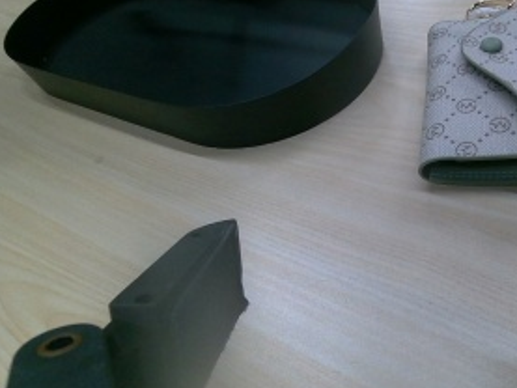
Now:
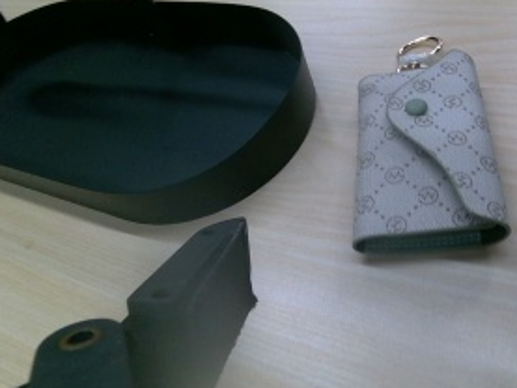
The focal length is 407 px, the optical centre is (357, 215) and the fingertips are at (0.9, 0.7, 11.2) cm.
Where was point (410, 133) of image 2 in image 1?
[485, 66]
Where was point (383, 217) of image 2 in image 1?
[453, 142]
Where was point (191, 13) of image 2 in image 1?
out of view
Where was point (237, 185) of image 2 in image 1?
[302, 115]
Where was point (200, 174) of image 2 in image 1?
[262, 98]
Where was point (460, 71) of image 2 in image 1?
out of view
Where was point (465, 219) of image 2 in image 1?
out of view
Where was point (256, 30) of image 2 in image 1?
out of view
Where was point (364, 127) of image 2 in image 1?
[435, 65]
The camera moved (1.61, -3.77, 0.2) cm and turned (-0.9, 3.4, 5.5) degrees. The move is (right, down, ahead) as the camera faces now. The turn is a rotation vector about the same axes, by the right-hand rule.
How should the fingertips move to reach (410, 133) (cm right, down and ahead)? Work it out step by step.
Match in image 1: (485, 66)
Lens distortion: small
Without the rotation = (485, 66) rotated by (0.9, -3.4, -5.5) degrees = (445, 51)
Disparity in y = 51 - 133 = -82 px
Pixels from centre = 51 - 215 = -164 px
Depth = (focal length * move down - pixels from centre * move ahead) / disparity = (407 * (-3.77) - (-164) * 0.2) / (-82) = (-1534.39 - (-32.8)) / (-82) = -1501.59 / (-82) = 18.3 cm
Right of the camera = (x - centre x) * depth / focal length = (410 - 357) * 18.3 / 407 = 2.4 cm
Down from the camera = (y - centre y) * depth / focal length = (133 - 215) * 18.3 / 407 = -3.7 cm
From the fingertips = (right, down, depth) - fingertips = (2.4, -3.7, 18.3) - (0.9, 0.7, 11.2) = (1.5, -4.4, 7.1) cm
Between the fingers? no
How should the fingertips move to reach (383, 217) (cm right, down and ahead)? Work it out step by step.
Match in image 1: (453, 142)
Lens distortion: small
Without the rotation = (453, 142) rotated by (0.9, -3.4, -5.5) degrees = (420, 129)
Disparity in y = 129 - 217 = -88 px
Pixels from centre = 129 - 215 = -86 px
Depth = (focal length * move down - pixels from centre * move ahead) / disparity = (407 * (-3.77) - (-86) * 0.2) / (-88) = (-1534.39 - (-17.2)) / (-88) = -1517.19 / (-88) = 17.2 cm
Right of the camera = (x - centre x) * depth / focal length = (383 - 357) * 17.2 / 407 = 1.1 cm
Down from the camera = (y - centre y) * depth / focal length = (217 - 215) * 17.2 / 407 = 0.1 cm
From the fingertips = (right, down, depth) - fingertips = (1.1, 0.1, 17.2) - (0.9, 0.7, 11.2) = (0.2, -0.6, 6.0) cm
Between the fingers? no
